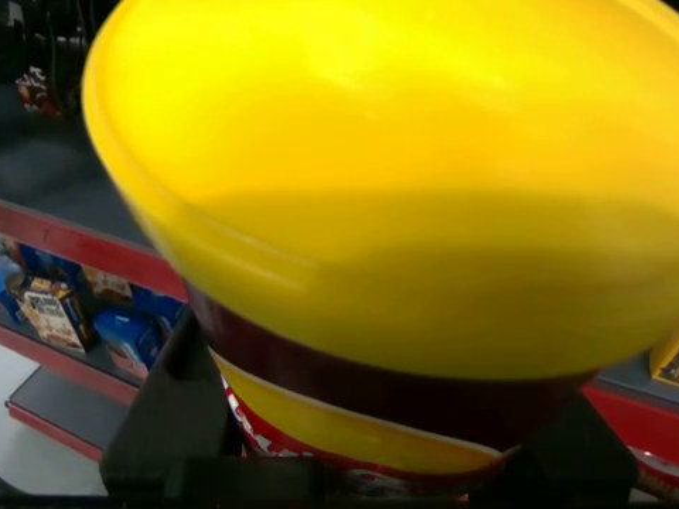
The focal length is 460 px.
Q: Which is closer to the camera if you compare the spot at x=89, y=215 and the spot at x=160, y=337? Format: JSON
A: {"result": "spot at x=89, y=215"}
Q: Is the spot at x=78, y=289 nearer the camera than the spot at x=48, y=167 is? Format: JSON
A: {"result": false}
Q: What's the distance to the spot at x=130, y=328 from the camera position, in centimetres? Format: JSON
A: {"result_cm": 74.5}
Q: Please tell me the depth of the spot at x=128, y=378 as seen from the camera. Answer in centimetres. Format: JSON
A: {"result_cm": 80.0}
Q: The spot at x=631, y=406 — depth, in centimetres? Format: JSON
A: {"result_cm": 36.0}
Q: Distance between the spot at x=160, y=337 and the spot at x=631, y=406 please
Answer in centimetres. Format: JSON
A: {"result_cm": 66.7}
